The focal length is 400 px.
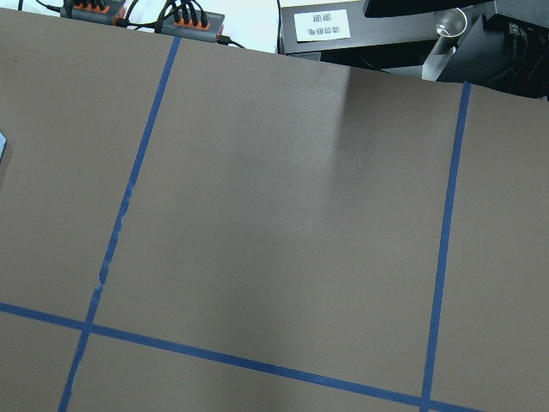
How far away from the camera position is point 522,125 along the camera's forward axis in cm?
51.7

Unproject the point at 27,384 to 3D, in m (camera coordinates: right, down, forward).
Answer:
(-0.290, 0.210, 0.461)

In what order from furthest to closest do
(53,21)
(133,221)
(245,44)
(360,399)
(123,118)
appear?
1. (245,44)
2. (53,21)
3. (123,118)
4. (133,221)
5. (360,399)

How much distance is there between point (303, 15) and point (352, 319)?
0.446 metres

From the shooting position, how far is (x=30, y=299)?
48.2cm

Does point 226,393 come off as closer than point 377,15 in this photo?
Yes

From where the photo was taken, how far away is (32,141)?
0.529 metres

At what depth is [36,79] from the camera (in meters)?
0.550

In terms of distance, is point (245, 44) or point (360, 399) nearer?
point (360, 399)

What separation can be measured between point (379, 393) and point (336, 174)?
0.863ft

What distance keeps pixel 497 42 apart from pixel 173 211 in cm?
55.1

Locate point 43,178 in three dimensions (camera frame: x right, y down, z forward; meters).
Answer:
(-0.303, -0.034, 0.517)

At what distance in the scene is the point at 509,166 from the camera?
506 millimetres

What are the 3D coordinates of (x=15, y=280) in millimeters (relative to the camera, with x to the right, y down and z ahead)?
(-322, 93, 488)

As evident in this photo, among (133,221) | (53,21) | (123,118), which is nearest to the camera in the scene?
(133,221)

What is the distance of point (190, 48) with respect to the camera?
554mm

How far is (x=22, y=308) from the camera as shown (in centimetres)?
48.0

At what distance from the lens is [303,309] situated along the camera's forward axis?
18.62 inches

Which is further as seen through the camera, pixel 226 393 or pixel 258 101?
pixel 258 101

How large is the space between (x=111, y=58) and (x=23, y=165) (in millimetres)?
187

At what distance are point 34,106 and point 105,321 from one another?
1.013ft

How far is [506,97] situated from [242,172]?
36.5 centimetres

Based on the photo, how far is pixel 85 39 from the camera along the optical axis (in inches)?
22.11
